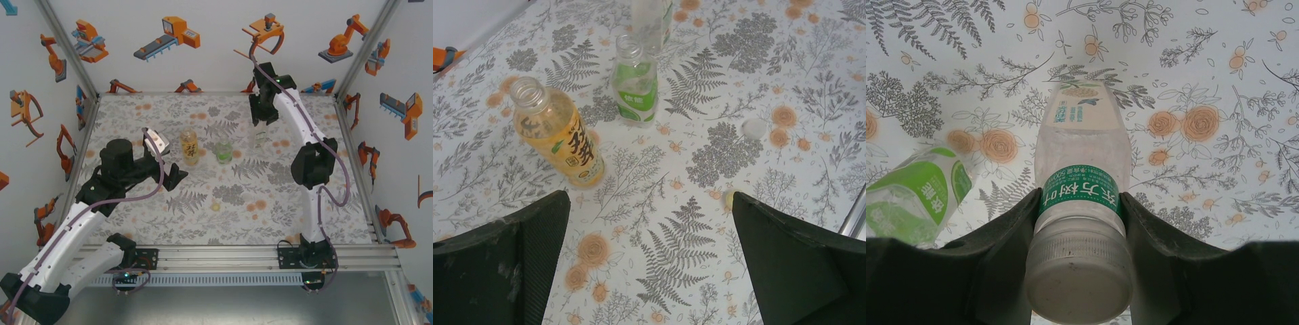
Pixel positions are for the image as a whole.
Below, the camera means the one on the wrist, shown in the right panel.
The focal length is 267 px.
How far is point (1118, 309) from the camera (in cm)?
10.1
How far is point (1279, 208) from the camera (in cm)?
32.8
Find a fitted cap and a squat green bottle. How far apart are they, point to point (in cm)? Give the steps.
Fitted cap: at (1079, 271), depth ~ 9.1 cm
Squat green bottle: at (914, 203), depth ~ 20.0 cm
Difference in the image plane ~ 12.7 cm
Depth difference = 20.0 - 9.1 = 10.9 cm
Total distance = sqrt(difference in the image plane**2 + depth difference**2) = sqrt(12.7**2 + 10.9**2) = 16.7 cm
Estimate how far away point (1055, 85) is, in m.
0.26
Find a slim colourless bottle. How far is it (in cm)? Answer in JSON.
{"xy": [1079, 145], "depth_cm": 15.3}
